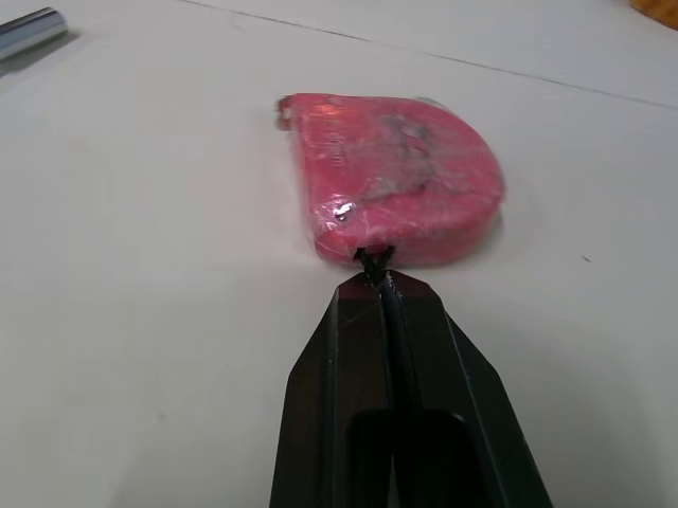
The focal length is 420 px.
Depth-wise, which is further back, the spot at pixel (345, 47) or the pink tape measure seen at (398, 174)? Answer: The spot at pixel (345, 47)
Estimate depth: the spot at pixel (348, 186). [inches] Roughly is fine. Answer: 4 in
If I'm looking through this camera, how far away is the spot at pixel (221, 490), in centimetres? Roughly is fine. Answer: 7 cm
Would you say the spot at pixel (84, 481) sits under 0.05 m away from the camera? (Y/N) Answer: N
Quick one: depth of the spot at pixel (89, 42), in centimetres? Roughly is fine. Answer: 17 cm
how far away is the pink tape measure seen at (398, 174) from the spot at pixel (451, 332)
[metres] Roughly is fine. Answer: 0.05 m
